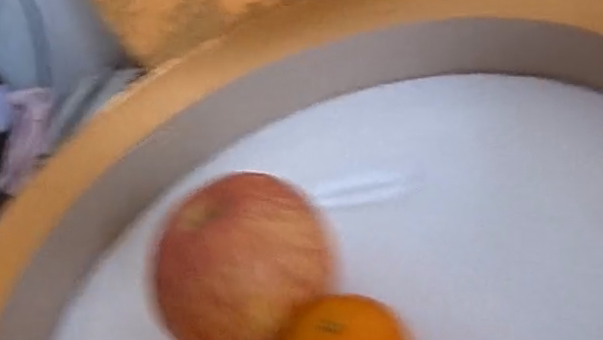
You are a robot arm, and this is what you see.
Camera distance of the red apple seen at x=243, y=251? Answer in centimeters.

about 27.4 cm

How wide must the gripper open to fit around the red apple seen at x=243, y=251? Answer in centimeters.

about 7.8 cm

